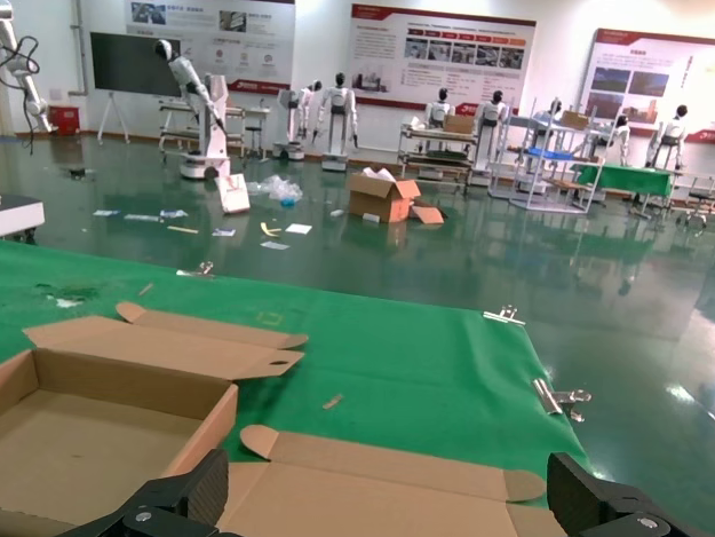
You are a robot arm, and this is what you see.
(1) Depth to point [495, 234], please.
Solution: Roughly 14.9 ft.
(2) Measure how far point [248, 315] and point [357, 99] are from each other.
Solution: Roughly 22.1 ft.
(3) Depth order question: does point [81, 60] come after point [248, 315] going away from the camera?
Solution: Yes.
